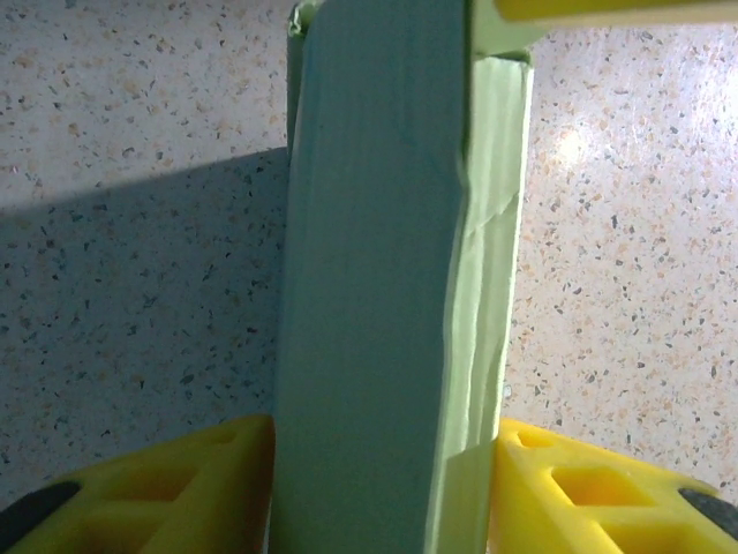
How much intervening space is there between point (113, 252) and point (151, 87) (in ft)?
0.198

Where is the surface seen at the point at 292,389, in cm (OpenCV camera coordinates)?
(-1.3, 1.9, 7.5)

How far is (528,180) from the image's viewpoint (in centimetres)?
18.4

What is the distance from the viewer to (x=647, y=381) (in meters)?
0.198

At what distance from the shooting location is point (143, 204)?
16.0 cm

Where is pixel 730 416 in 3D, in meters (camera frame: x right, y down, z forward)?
(0.168, 0.065, 0.206)

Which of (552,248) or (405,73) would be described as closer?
(405,73)

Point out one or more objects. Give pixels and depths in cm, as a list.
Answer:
- box [369, 290]: 7.0 cm

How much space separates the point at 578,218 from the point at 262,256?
5.15 inches

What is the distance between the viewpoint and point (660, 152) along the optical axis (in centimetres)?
19.3

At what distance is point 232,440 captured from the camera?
0.256 ft

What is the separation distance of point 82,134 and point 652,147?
0.741 feet

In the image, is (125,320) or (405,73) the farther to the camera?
(125,320)

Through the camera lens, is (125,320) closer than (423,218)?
No

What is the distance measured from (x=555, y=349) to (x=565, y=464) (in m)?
0.130

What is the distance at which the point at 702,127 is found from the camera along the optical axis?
196mm

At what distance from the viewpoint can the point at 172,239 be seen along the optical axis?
0.162m

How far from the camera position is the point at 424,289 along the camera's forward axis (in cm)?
6.8
